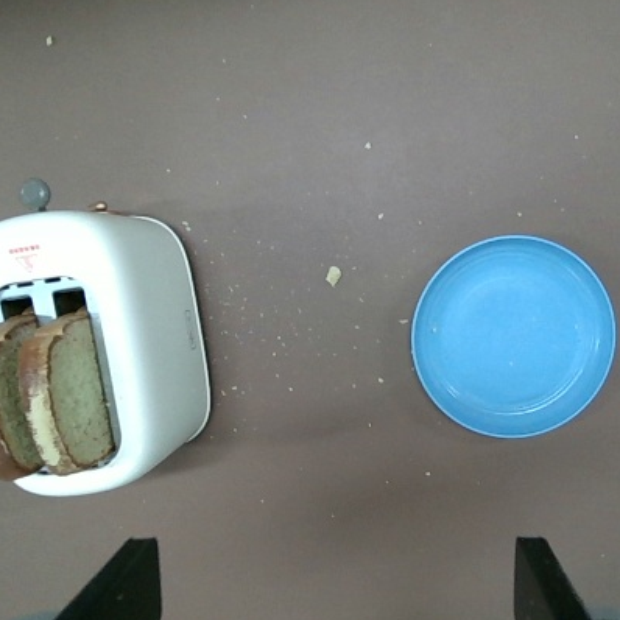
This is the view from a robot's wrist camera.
The vertical direction in the image that takes the gripper away from the toaster at (55, 262) is down.
To align with the gripper, the toaster at (55, 262) must be shifted in the image frame to the right.
